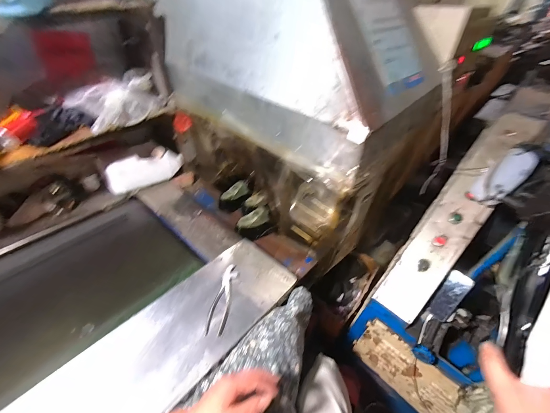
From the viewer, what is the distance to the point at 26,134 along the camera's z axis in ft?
2.377

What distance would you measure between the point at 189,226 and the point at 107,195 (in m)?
0.384

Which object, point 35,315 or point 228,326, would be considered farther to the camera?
point 35,315

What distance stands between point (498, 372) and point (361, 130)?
415 mm

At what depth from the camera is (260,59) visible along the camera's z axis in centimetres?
62.2

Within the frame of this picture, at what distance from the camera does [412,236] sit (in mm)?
849

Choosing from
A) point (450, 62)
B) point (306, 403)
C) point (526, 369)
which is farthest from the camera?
point (450, 62)

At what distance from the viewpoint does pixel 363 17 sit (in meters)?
0.541

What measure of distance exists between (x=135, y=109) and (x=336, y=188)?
69.3cm

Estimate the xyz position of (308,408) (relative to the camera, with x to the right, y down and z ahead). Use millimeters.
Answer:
(73, 444, 553)

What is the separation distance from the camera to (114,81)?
2.683 feet

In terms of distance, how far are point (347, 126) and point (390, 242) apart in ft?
4.238

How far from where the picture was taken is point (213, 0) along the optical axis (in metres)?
0.661

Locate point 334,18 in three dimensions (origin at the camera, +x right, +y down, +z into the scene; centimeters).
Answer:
(11.4, -36.0, 48.3)

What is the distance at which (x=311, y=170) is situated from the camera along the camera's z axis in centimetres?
64.8

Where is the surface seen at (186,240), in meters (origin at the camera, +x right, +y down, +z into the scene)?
(-0.292, 0.114, 0.830)

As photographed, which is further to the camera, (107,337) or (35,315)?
(35,315)

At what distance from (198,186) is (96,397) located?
30.95 inches

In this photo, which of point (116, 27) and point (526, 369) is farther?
point (116, 27)

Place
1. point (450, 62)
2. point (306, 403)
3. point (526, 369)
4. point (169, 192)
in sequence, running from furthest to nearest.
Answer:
point (169, 192)
point (450, 62)
point (306, 403)
point (526, 369)

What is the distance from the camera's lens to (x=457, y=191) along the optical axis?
807 millimetres

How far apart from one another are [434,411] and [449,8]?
4.137 ft

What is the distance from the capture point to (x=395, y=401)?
3.592 ft
